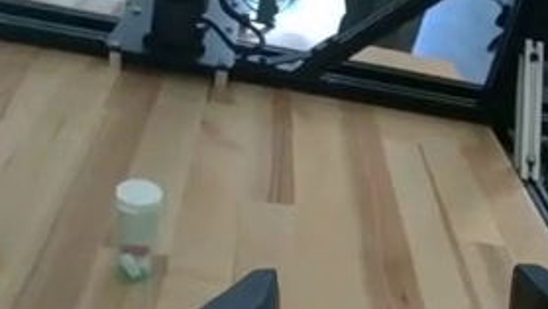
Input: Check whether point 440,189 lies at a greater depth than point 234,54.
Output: No
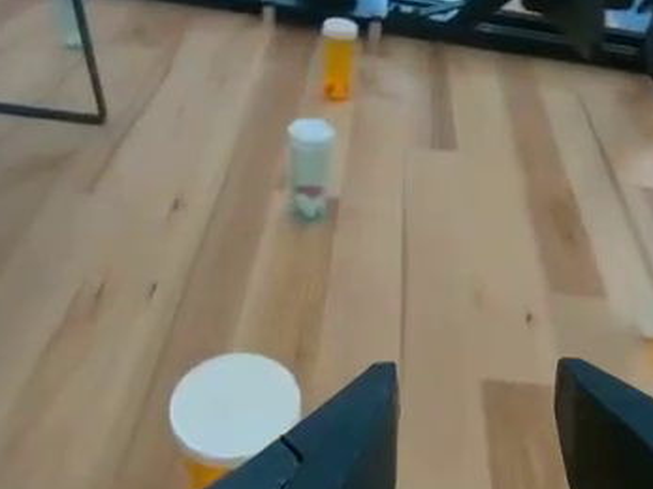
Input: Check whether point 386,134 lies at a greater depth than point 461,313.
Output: Yes
